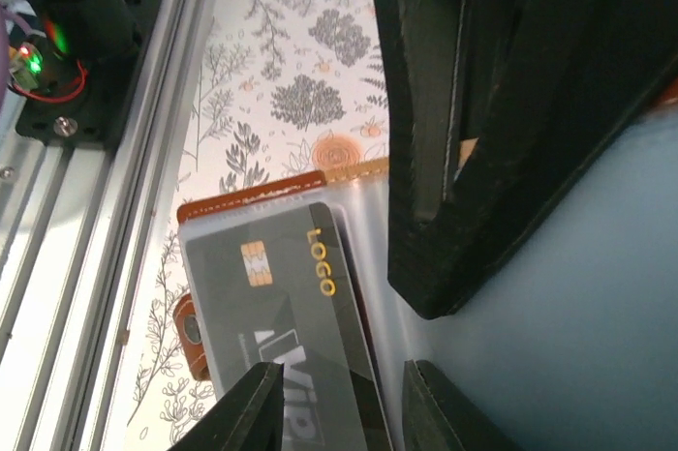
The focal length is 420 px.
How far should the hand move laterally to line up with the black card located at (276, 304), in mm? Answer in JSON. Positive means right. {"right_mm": -18}
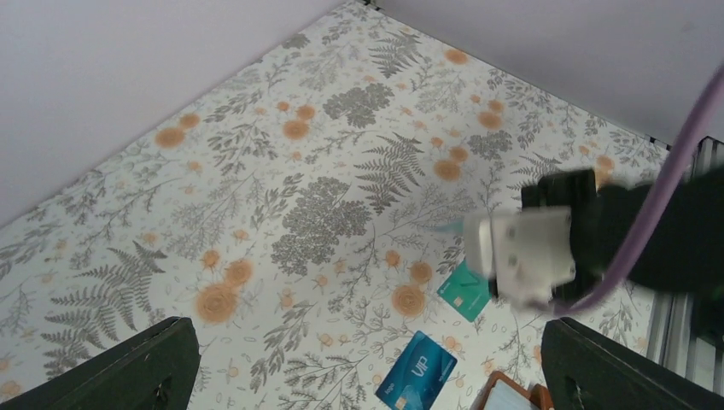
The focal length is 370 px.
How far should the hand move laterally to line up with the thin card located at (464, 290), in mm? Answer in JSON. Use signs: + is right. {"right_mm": 117}
